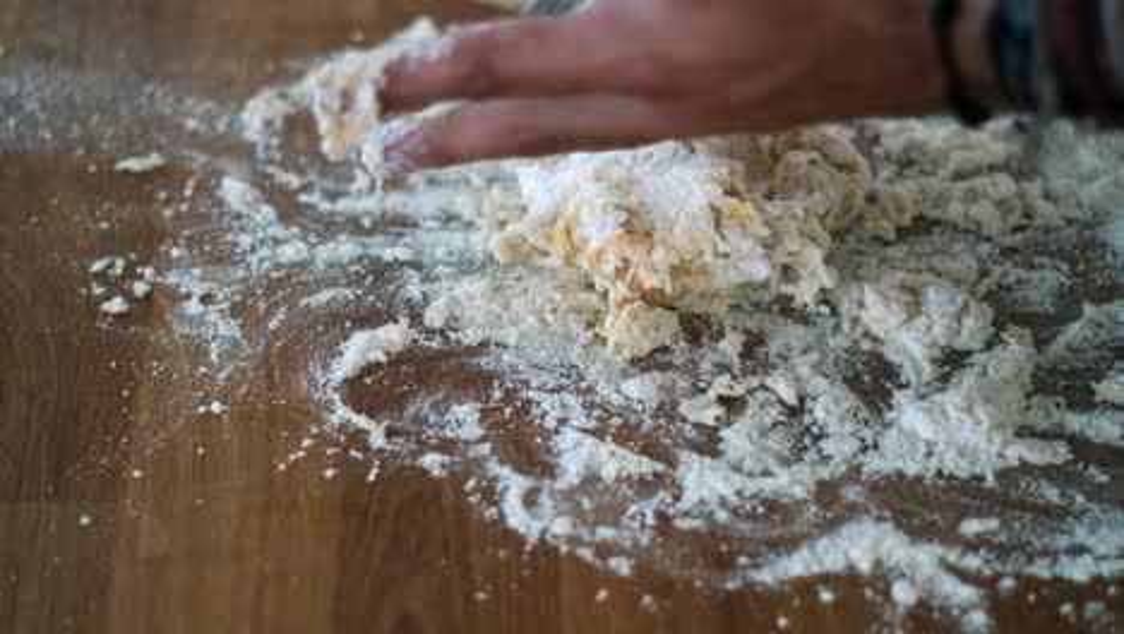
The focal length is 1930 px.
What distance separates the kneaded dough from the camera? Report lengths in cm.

54.5

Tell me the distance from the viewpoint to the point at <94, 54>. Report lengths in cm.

64.4

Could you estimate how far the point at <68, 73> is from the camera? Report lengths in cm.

63.6

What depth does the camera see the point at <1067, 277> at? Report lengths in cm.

56.9

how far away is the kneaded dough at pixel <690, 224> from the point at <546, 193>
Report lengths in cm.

4.8

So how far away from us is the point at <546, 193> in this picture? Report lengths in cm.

56.9

